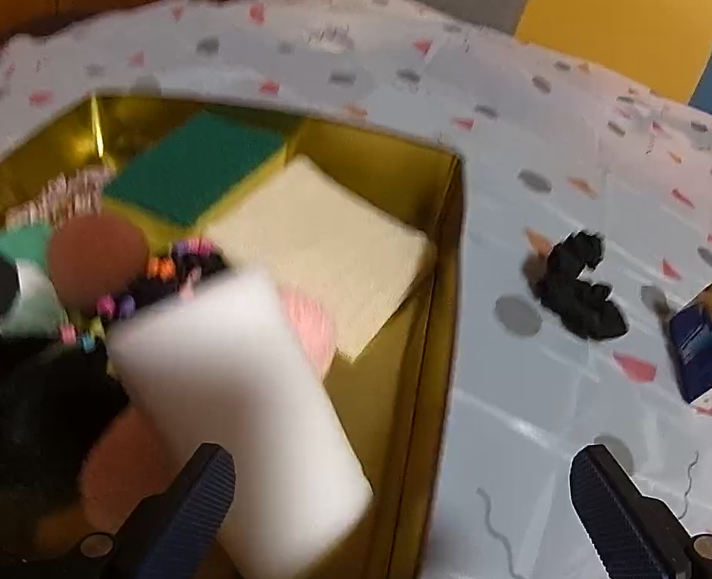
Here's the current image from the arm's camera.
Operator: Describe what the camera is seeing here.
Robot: A gripper's two dark fingers are over a table with a patterned cover, next to a gold-coloured open box holding sponges, a white block and other soft items, with a crinkled black item and a small blue box outside it.
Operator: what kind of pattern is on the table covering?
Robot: scattered confetti-like shapes and squiggles on a pale background
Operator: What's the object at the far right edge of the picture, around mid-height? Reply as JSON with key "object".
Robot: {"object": "small dark blue and white box, partly out of frame"}
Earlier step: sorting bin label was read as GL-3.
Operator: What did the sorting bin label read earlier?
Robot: GL-3
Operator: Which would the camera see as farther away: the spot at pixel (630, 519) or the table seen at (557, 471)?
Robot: the table seen at (557, 471)
